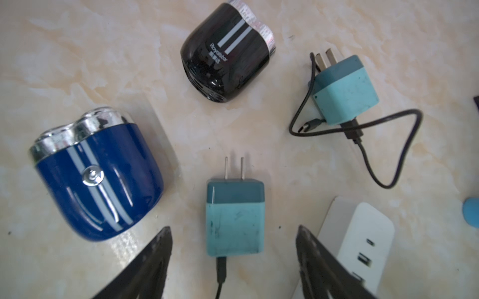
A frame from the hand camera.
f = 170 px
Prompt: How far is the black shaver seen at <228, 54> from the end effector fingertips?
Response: The fingertips are 11.2 centimetres from the black shaver seen at <228, 54>.

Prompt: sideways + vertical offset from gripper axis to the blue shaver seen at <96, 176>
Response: The alignment correction needed for the blue shaver seen at <96, 176> in the tool frame is 7.7 centimetres to the left and 3.1 centimetres up.

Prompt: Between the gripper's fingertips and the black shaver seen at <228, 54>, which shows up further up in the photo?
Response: The black shaver seen at <228, 54> is further up in the photo.

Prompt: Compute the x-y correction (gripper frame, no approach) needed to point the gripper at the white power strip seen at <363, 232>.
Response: To line the gripper up with the white power strip seen at <363, 232> in its own frame, it should move 9.9 centimetres to the right and 2.7 centimetres down.

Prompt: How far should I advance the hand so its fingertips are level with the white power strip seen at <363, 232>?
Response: Roughly 2.5 centimetres ahead of the tips.

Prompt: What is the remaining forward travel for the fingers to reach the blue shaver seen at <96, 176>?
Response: Approx. 1.3 centimetres.

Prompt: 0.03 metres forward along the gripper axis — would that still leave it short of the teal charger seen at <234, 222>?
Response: nope

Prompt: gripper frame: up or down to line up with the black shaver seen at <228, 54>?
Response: In the gripper frame, the vertical direction toward the black shaver seen at <228, 54> is up.

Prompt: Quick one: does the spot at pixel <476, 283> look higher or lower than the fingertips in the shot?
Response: The spot at pixel <476, 283> is lower in the shot.

